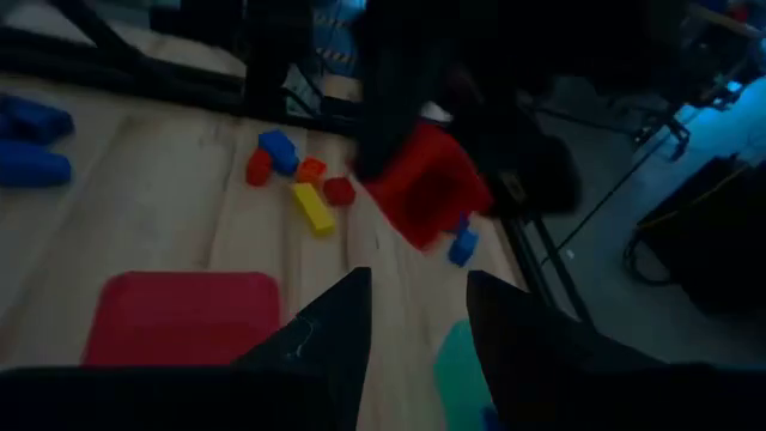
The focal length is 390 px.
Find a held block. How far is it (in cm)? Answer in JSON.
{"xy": [425, 180], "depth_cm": 13.4}
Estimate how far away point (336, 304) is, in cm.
8.1
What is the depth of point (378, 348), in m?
0.391
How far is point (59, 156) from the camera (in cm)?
38.7
